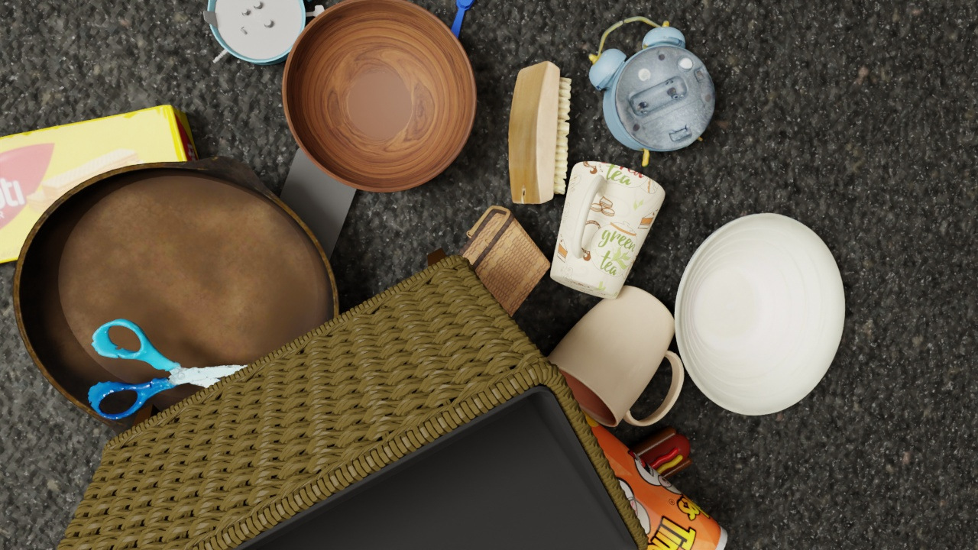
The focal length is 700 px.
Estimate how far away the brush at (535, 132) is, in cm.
60.1
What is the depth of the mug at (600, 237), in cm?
57.4
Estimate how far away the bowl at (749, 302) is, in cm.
63.2
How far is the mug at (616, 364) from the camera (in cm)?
61.0
